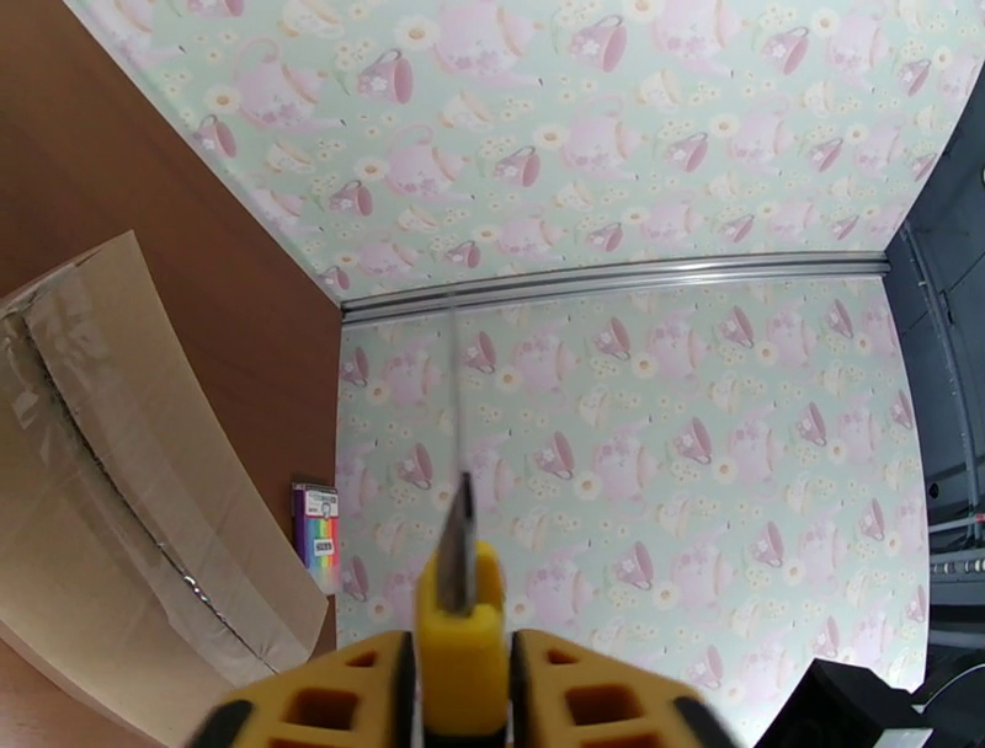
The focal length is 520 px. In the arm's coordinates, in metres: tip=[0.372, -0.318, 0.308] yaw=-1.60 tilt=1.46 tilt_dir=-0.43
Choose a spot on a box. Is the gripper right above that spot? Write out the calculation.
Box: pixel (155, 591)
Going straight down, the gripper lands at: (76, 605)
Error right in the picture ≈ 0.035 m
Error up in the picture ≈ 0.019 m
Picture right, in the arm's axes = (cos(yaw), sin(yaw)) = (cos(-1.60), sin(-1.60)) = (-0.029, -1.000)
Picture up, in the arm's axes = (-sin(yaw), cos(yaw)) = (1.000, -0.029)
Move = error right * picture right + error up * picture up = 0.035 * (-0.029, -1.000) + 0.019 * (1.000, -0.029) = (0.018, -0.036) m
Target = tip + move = (0.372, -0.318) + (0.018, -0.036) = (0.390, -0.354) m
Distance to move = sqrt(0.018^2 + (-0.036)^2) = 0.040 m
Lined up (within 0.02 m)? 0.040 >= 0.02, so no
